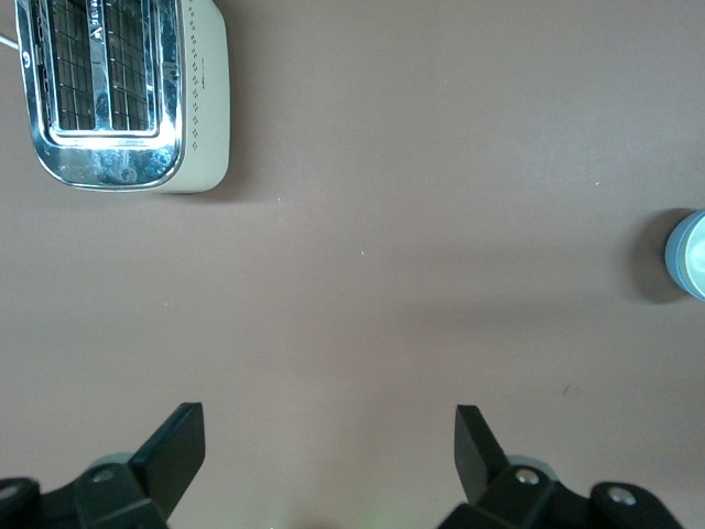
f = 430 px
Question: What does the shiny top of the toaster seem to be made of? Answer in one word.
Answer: Metal

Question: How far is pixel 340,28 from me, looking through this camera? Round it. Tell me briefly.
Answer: Estimated at 0.56 metres.

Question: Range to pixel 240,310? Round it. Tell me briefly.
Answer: Close to 0.62 metres.

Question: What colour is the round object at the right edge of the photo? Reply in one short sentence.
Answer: The round object is light blue.

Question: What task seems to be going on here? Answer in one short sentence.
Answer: A gripper seems to be held open over a tabletop, but the exact task isn't clear.

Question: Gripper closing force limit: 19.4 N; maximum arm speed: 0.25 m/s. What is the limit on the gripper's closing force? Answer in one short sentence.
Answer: The gripper's closing force is limited to 19.4 N.

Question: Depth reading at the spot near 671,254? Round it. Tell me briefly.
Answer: I'd say 0.57 metres.

